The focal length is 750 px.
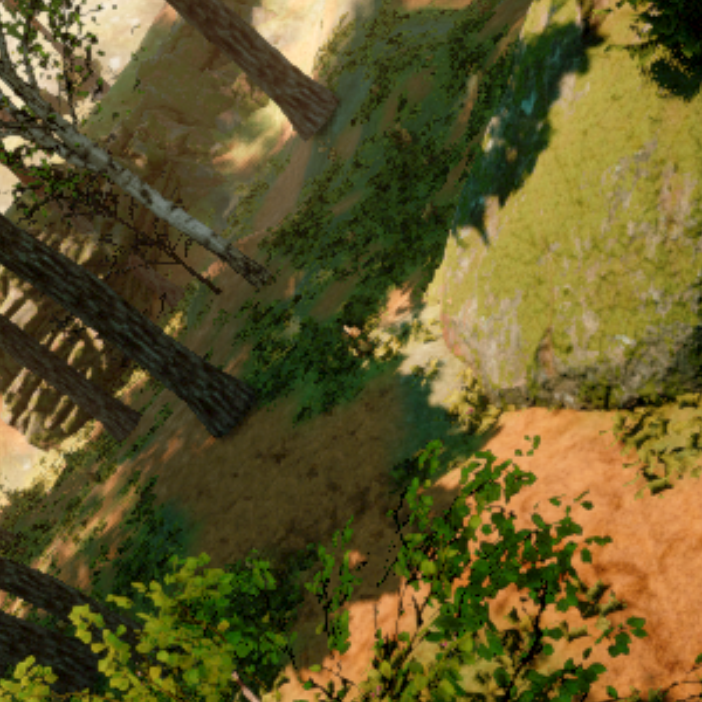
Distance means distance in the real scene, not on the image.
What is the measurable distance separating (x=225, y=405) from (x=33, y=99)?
10.5 metres

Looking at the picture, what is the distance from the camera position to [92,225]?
113 ft

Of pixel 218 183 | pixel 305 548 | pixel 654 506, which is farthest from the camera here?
pixel 218 183

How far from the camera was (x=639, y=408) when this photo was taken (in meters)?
10.4

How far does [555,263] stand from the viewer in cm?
1122

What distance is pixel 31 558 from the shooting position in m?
24.8

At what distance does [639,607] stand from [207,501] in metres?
11.0

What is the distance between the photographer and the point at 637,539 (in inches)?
356

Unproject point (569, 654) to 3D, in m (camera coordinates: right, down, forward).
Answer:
(2.51, 3.51, 8.43)

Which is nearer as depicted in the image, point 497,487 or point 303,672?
point 497,487

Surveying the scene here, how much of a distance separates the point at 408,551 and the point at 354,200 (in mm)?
19726

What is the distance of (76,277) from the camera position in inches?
671

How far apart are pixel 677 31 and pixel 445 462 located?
6882mm

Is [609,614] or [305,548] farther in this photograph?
[305,548]

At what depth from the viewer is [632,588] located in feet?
28.3

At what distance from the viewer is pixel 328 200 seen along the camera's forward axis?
83.7ft

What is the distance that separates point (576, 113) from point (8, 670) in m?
19.3

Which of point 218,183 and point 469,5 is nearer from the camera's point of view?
point 469,5

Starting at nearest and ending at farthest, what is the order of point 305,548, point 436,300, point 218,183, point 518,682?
1. point 518,682
2. point 305,548
3. point 436,300
4. point 218,183

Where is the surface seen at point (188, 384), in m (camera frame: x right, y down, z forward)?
(-4.02, 0.90, 18.30)

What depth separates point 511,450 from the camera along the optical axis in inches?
447

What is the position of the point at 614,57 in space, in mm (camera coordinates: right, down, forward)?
(3767, -4162, 11336)

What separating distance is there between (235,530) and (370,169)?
13785 millimetres
